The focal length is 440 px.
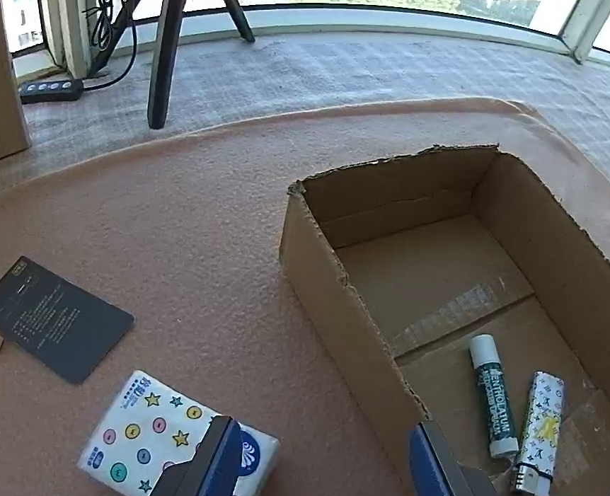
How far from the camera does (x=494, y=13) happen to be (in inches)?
25.41

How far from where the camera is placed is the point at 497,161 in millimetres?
278

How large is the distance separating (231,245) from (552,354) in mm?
220

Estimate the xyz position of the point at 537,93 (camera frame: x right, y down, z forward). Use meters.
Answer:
(0.327, -0.236, 0.538)

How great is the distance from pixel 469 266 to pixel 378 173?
0.094 m

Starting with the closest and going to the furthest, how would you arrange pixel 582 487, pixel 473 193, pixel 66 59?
pixel 582 487 < pixel 473 193 < pixel 66 59

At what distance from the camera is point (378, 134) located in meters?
0.370

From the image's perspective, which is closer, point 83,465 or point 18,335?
point 83,465

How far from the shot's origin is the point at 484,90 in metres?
0.494

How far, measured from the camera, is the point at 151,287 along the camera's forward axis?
0.792ft

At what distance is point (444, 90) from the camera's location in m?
0.465

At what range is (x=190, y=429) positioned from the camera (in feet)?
0.549

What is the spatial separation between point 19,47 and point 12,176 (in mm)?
203

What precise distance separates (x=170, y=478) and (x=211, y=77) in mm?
393

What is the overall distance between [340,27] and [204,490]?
559 millimetres

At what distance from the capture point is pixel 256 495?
0.517ft

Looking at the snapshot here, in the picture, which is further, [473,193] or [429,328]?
[473,193]

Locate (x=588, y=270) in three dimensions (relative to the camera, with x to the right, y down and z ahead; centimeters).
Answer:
(17.9, 0.8, 23.4)

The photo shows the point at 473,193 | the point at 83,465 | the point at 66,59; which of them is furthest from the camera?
the point at 66,59

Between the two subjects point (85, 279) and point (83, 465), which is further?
point (85, 279)

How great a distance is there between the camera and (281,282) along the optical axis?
257 mm

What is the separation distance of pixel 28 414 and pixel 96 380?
1.73 inches

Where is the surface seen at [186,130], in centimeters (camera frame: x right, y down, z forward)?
(-9.6, -9.8, 34.0)
